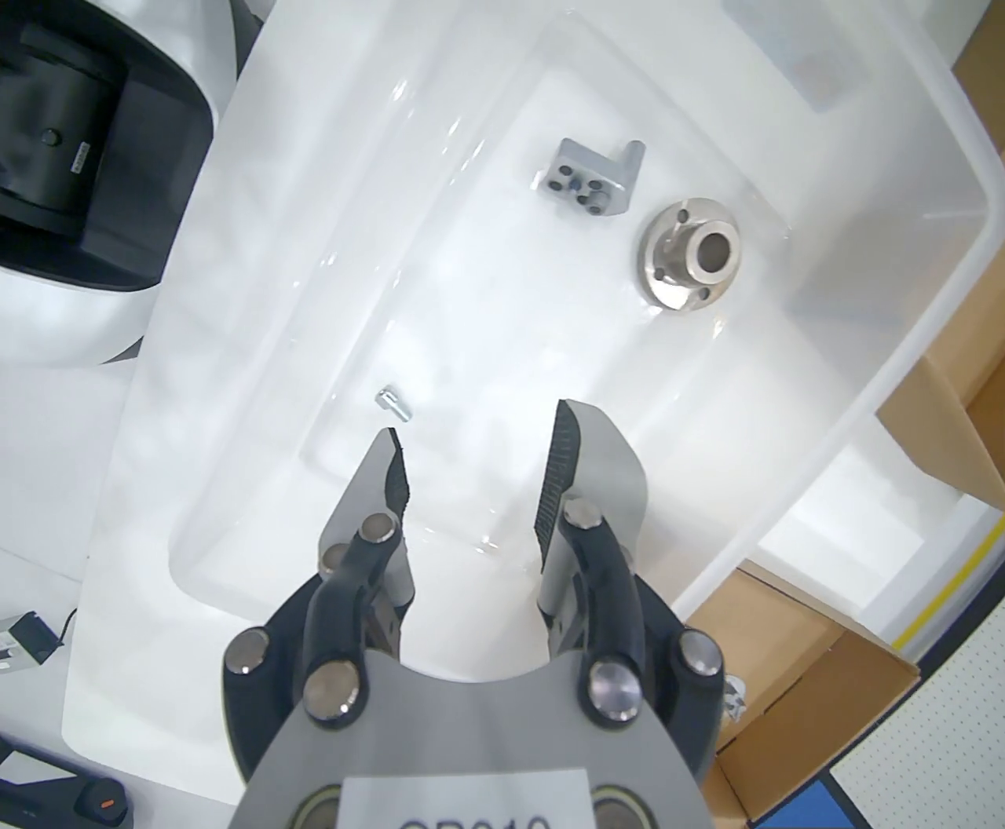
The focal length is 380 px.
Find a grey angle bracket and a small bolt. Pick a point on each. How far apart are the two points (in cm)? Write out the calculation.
Grey angle bracket: at (593, 181), depth ≈ 17.4 cm
Small bolt: at (392, 403), depth ≈ 21.5 cm
Difference in the image plane ≈ 14.9 cm
Depth difference = 21.5 - 17.4 = 4.1 cm
Straight-line distance = √(difference in the image plane² + depth difference²) = √(14.9² + 4.1²) = 15.5 cm
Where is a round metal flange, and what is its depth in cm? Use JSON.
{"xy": [693, 255], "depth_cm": 18.7}
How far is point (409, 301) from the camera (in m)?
0.20
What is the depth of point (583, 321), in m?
0.21
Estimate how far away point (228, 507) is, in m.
0.23
